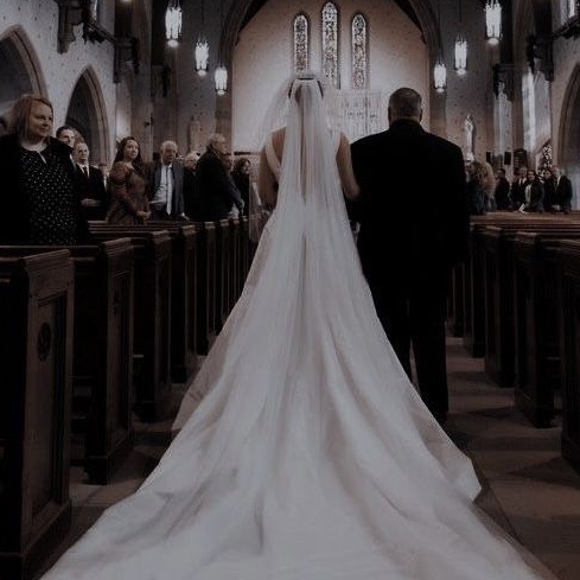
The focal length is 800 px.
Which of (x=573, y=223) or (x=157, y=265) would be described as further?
(x=573, y=223)

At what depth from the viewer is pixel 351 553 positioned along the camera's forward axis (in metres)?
2.11

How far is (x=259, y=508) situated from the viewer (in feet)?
7.61

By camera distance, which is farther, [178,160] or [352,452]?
[178,160]

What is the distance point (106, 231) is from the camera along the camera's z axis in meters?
4.98

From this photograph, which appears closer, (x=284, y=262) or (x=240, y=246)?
(x=284, y=262)

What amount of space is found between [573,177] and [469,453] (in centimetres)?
1466

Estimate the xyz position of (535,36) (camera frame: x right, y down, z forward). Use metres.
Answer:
(5.11, -5.28, 16.64)

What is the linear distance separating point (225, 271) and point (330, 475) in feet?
16.4

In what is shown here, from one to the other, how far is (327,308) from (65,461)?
1049mm

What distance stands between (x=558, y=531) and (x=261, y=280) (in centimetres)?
138

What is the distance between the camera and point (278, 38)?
76.1 feet

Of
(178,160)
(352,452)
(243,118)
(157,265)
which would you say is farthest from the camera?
(243,118)

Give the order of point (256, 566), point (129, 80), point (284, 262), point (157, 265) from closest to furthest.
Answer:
point (256, 566) → point (284, 262) → point (157, 265) → point (129, 80)

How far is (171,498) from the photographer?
2418 millimetres

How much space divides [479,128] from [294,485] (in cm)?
1974

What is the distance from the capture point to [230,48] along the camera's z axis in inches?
817

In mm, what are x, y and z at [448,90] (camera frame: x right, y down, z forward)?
(4182, -5231, 21091)

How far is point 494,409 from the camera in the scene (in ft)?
13.7

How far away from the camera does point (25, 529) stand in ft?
7.39

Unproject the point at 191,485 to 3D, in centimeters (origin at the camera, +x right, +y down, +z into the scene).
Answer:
(-30, 60, 246)

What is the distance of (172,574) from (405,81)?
2245 centimetres

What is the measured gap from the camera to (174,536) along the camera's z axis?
220 centimetres
